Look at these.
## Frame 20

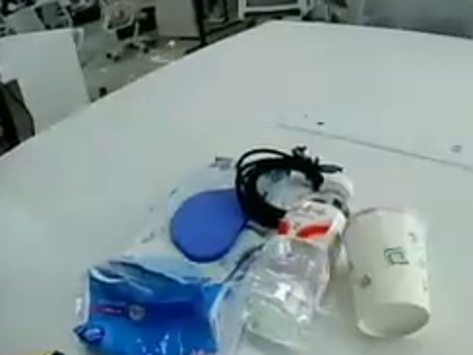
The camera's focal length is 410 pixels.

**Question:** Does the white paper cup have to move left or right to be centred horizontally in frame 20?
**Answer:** left

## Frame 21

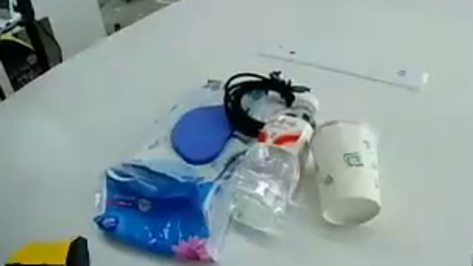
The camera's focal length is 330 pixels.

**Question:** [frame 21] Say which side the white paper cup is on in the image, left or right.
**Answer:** right

